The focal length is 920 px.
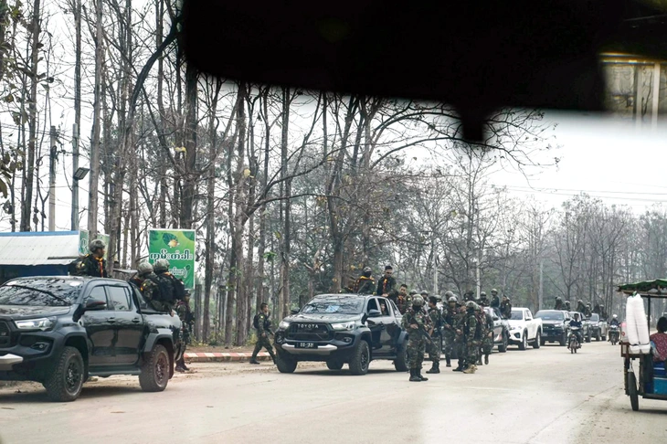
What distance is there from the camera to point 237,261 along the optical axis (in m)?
32.5

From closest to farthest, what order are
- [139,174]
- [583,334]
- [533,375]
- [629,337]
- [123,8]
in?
1. [629,337]
2. [533,375]
3. [123,8]
4. [139,174]
5. [583,334]

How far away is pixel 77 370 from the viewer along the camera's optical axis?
13.1 m

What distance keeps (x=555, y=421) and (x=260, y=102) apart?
18548mm

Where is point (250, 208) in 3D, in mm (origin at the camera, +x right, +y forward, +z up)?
(-2668, 29609, 427)

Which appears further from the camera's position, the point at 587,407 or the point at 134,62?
the point at 134,62

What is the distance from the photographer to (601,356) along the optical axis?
33.0 metres

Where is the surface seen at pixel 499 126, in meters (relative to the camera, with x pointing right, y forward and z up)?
(3.94, 21.78, 2.27)

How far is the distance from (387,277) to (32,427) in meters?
14.0

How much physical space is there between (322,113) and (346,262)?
26.1ft

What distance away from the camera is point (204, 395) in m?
14.5

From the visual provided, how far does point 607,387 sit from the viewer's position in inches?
723

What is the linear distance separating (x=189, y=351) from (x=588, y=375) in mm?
11921

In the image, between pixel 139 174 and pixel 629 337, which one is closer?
pixel 629 337

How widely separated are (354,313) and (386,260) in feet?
114

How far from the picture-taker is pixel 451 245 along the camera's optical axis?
189 ft

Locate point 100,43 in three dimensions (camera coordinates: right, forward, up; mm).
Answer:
(-5584, 21953, 4273)

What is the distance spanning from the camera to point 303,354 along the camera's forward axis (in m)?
19.7

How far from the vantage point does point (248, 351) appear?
2914 cm

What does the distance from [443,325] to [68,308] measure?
45.4 ft

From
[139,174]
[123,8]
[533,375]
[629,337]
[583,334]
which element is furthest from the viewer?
[583,334]

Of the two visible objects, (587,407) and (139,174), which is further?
(139,174)

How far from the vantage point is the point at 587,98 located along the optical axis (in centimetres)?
793
